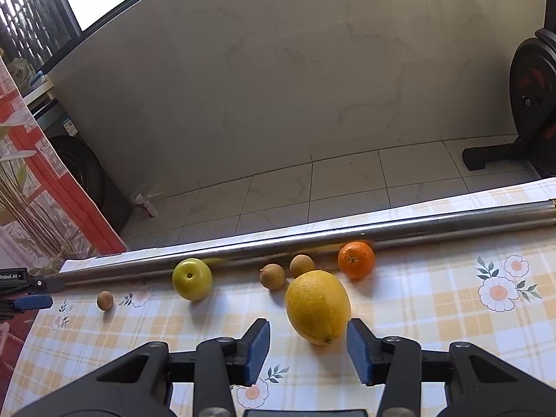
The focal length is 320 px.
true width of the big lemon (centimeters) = 5.2
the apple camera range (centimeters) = 32.3
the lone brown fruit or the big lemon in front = big lemon
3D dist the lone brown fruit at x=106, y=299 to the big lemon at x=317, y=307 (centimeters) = 32.1
